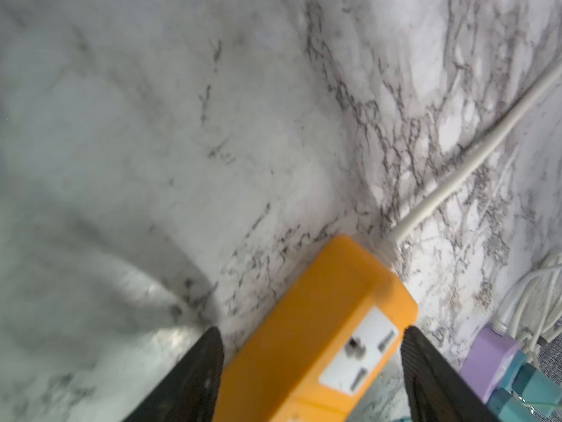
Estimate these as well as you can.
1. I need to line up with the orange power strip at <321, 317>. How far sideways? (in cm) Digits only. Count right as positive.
0.6
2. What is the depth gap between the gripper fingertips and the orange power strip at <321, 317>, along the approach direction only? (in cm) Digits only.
0.9
